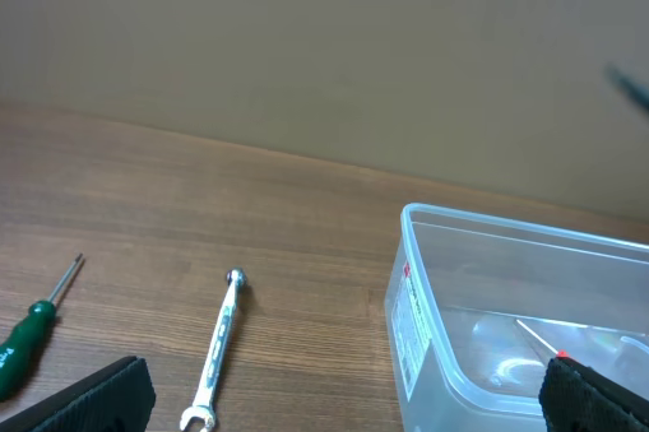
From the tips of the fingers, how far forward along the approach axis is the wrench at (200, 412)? About 0.102 m.
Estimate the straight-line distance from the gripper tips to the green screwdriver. About 0.248 m.
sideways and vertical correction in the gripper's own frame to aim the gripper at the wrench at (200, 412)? Left: 0.089 m; down: 0.134 m.
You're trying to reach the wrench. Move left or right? Left.
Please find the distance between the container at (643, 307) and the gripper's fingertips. About 0.417 m.
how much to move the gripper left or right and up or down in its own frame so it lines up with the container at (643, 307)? Right: 0.284 m; down: 0.170 m.
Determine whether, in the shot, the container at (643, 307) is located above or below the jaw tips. Above.
